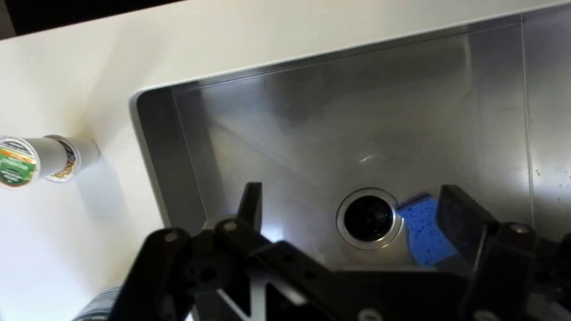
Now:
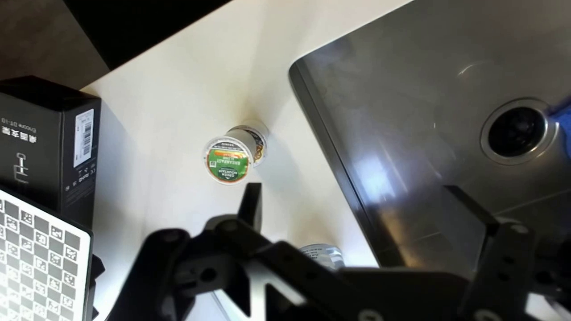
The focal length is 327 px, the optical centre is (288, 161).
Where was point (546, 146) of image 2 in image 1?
[392, 238]
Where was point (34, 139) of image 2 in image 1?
out of view
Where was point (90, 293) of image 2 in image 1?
out of view
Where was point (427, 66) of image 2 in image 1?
[296, 139]
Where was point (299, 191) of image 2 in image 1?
[120, 222]
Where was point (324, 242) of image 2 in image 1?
hidden
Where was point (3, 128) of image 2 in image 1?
out of view
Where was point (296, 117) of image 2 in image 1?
[130, 145]
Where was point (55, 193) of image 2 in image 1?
out of view
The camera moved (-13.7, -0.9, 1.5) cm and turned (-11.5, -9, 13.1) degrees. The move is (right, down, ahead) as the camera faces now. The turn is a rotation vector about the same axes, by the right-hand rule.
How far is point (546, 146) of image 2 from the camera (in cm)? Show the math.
Same point in image 1: (392, 238)
Lens distortion: small
With the camera's turn undone = (392, 238) rotated by (11.5, 9, -13.1) degrees = (457, 142)
Disparity in x = 457 - 546 = -89 px
Pixels from centre = 457 - 288 = 169 px
Depth = (focal length * move right - pixels from centre * move ahead) / disparity = (327 * (-13.7) - 169 * 1.5) / (-89) = (-4479.9 - 253.5) / (-89) = -4733.4 / (-89) = 53.2 cm
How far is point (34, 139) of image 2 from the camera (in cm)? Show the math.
Same point in image 1: out of view, so can't triangulate
Depth by eye ~ 34.6 cm
